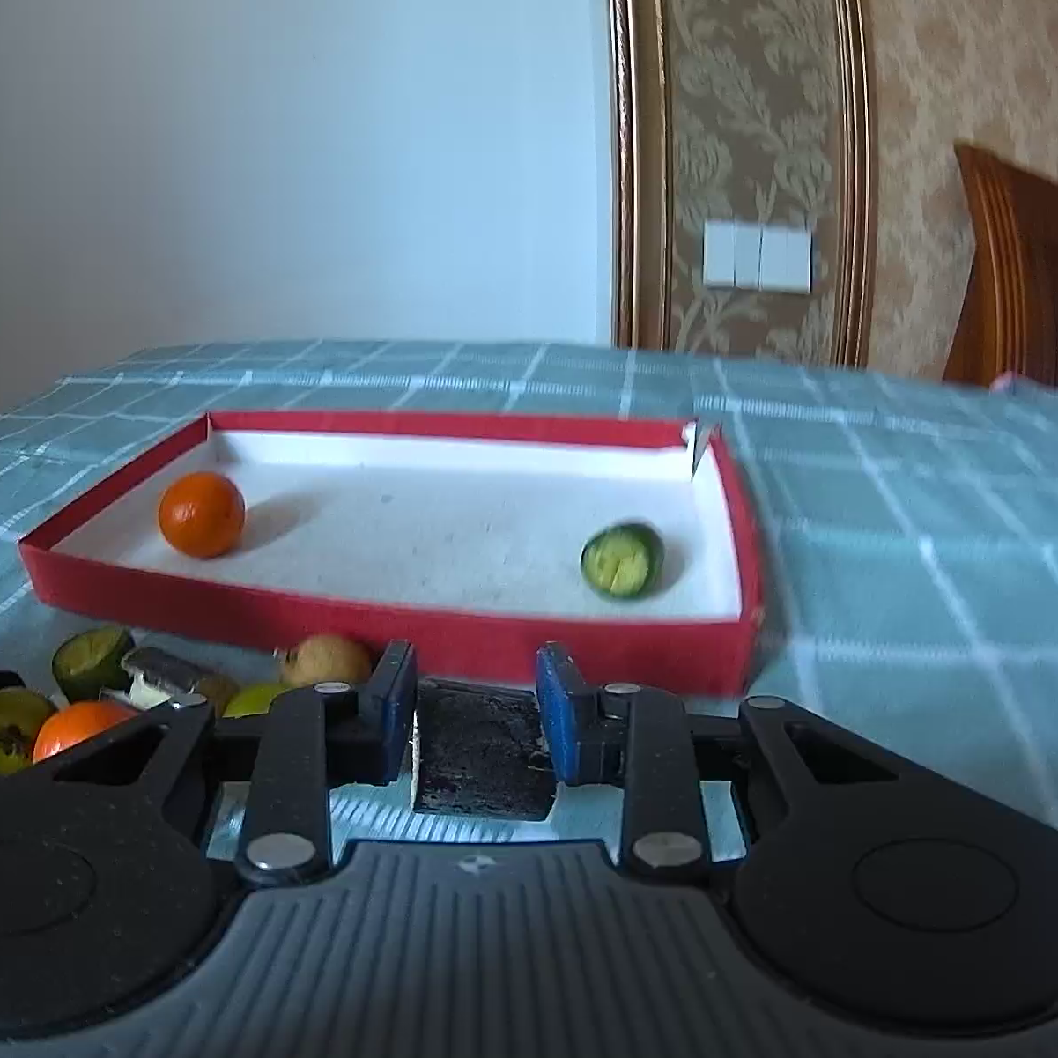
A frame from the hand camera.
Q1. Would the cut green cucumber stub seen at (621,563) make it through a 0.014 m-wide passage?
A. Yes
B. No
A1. B

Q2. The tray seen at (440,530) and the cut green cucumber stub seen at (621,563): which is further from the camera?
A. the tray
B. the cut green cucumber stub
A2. A

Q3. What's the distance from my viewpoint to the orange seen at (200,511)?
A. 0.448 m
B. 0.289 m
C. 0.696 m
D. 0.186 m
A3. B

